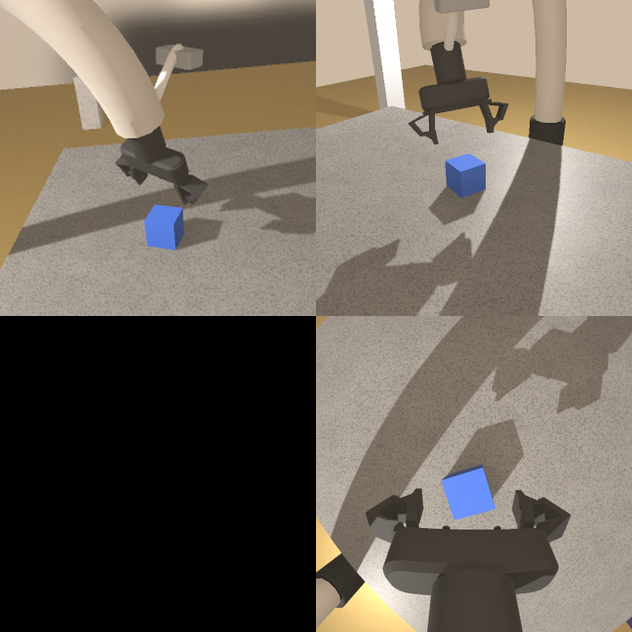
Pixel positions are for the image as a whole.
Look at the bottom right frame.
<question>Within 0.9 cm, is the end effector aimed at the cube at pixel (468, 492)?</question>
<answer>no</answer>
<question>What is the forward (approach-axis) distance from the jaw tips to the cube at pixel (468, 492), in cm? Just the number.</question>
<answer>4.0</answer>
